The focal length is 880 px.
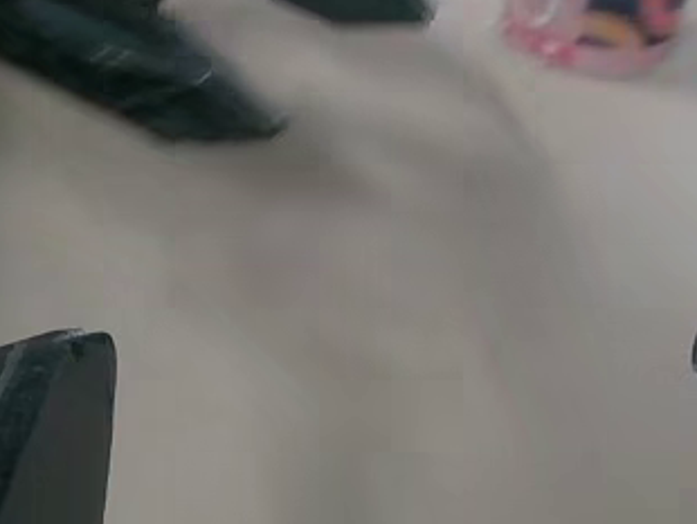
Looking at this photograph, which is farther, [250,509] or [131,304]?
[131,304]

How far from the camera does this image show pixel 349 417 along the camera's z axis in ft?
0.595

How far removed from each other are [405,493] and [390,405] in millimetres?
22

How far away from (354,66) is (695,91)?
11.6 cm

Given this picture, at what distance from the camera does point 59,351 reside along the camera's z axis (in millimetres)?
79

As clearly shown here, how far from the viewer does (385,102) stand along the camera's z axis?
28.2cm

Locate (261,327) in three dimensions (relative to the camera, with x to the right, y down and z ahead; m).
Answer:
(-0.020, 0.015, 0.200)

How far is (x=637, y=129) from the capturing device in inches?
10.98

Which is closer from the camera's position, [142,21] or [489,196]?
[142,21]

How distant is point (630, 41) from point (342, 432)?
0.640ft

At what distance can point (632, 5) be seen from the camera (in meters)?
0.295

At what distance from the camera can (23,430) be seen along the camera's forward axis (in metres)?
0.068

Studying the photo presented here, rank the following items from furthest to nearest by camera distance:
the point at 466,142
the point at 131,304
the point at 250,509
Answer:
1. the point at 466,142
2. the point at 131,304
3. the point at 250,509

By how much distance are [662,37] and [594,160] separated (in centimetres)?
7.4

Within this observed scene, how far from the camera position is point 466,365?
0.195 metres

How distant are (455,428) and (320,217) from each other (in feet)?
0.249

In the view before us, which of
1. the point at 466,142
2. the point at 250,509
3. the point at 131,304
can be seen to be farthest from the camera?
the point at 466,142

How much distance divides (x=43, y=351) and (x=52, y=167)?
0.176m

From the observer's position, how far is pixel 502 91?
0.292 meters

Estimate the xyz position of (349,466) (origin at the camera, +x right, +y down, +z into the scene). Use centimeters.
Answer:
(0.0, 4.0, 17.2)

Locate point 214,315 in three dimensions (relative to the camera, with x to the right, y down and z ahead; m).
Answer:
(-0.031, 0.012, 0.202)

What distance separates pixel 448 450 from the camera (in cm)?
17.6

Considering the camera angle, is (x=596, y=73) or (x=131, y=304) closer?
(x=131, y=304)
